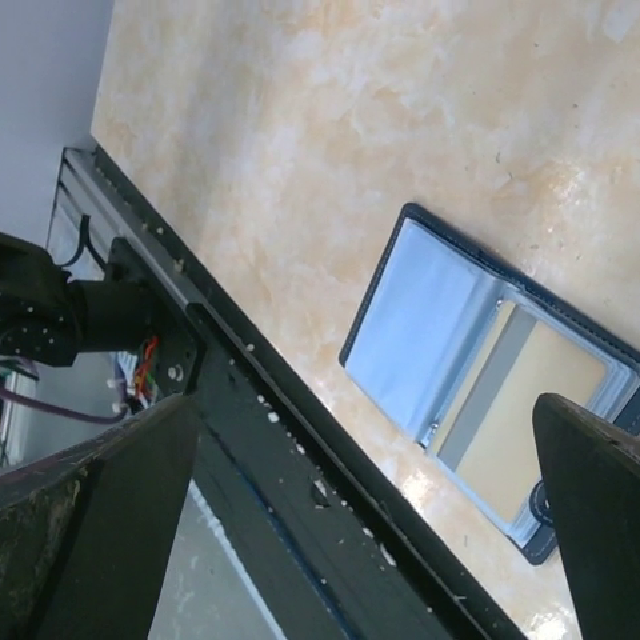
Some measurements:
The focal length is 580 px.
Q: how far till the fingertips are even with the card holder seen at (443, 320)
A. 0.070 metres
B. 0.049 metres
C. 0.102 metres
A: C.
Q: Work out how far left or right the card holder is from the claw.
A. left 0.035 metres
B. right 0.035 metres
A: B.
